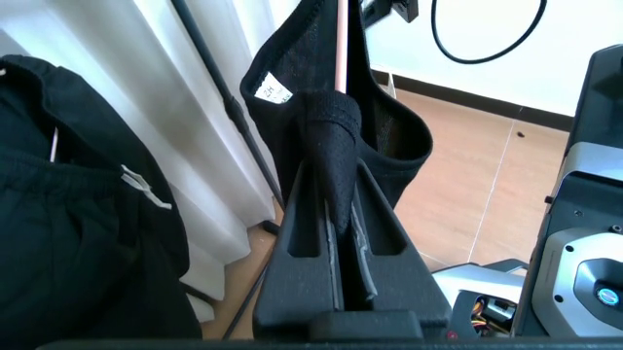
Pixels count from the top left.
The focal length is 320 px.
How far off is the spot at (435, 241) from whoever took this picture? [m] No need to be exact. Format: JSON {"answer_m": 1.26}
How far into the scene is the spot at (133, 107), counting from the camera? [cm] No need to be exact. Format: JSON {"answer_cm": 71}
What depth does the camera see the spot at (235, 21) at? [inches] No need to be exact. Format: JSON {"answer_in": 32}
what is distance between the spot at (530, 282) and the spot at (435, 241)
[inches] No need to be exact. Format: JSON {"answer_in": 37}
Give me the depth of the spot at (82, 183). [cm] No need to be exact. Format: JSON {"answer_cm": 37}
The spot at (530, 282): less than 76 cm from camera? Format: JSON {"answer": true}
